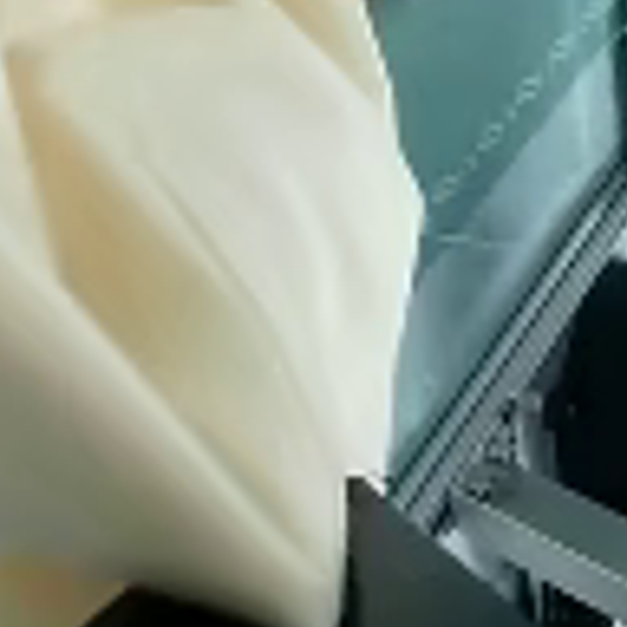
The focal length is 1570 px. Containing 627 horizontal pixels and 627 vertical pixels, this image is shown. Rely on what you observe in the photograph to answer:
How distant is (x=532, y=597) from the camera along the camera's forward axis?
562 millimetres

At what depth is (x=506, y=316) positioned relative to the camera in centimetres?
56.8

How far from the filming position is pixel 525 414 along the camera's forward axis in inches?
22.08

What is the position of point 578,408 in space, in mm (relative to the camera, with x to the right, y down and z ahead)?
(99, 36, 587)

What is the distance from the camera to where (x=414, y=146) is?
49.0cm

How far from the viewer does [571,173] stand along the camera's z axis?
0.606m

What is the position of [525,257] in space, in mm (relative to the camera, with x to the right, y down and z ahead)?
(78, -20, 577)

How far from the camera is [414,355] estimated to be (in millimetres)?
505

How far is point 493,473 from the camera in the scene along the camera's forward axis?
1.743 feet

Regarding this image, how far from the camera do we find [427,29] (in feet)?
1.602

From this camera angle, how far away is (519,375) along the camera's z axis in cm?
56.0
